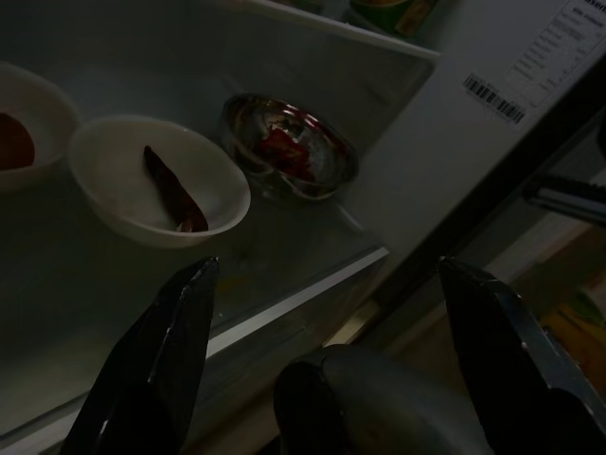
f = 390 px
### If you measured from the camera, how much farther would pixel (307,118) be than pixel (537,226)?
114 mm.

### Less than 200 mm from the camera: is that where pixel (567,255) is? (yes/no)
No.

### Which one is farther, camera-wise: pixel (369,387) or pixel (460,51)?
Pixel (460,51).

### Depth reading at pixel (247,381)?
502 mm.

